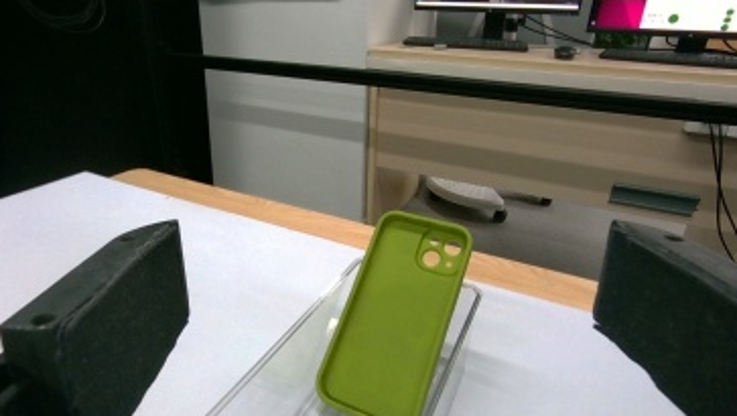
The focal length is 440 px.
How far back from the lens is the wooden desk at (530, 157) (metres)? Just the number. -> 1.411
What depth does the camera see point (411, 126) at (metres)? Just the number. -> 1.548
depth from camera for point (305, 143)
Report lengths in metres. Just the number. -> 1.728
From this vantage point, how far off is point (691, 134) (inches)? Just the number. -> 47.4
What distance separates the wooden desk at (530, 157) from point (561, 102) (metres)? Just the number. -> 0.412
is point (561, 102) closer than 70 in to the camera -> Yes
